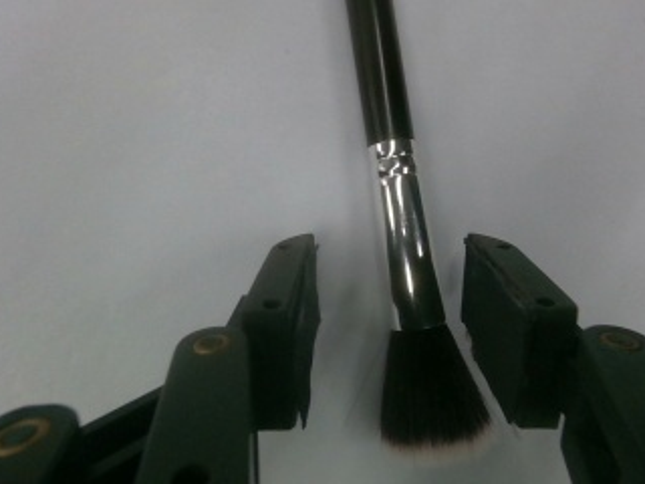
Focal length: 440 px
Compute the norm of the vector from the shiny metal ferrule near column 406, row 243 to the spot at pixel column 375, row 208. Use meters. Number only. 0.026
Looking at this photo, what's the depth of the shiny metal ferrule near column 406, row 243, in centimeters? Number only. 9.2
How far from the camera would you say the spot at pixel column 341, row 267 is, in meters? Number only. 0.117
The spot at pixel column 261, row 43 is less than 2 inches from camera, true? no
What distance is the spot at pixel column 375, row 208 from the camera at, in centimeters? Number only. 11.7
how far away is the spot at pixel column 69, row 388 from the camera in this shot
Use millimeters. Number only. 114
